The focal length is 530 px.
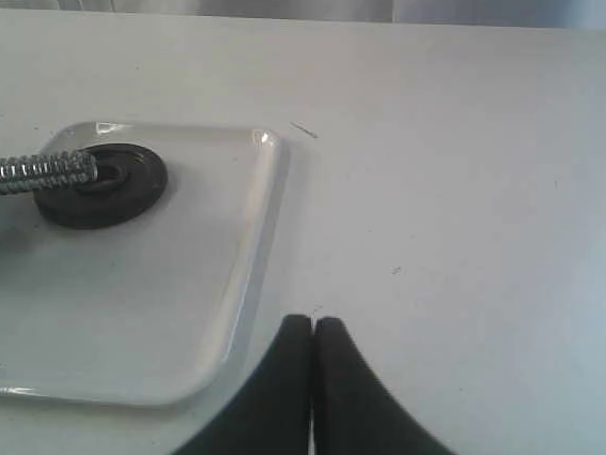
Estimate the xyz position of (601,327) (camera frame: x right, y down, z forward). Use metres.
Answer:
(0.157, 0.052, 0.280)

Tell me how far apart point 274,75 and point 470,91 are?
0.628 ft

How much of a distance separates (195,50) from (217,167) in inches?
9.24

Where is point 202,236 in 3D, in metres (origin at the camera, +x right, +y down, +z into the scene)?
(-0.066, 0.005, 0.348)

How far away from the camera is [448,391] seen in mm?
256

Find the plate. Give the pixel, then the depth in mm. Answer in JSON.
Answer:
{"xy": [101, 187], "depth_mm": 365}

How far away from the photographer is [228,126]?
0.447 m

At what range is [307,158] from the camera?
412mm

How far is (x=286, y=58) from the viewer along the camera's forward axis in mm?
556

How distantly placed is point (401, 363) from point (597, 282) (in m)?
0.130

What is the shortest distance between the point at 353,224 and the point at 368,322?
82 millimetres

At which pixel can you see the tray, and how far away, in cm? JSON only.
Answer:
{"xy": [110, 330], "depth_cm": 29.3}

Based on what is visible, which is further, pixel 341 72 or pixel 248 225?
pixel 341 72

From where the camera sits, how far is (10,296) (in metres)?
0.316

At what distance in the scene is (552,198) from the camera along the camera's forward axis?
36.2 centimetres

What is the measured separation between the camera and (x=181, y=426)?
0.250 metres

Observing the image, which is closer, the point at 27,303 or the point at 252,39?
the point at 27,303

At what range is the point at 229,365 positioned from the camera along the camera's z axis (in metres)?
0.273
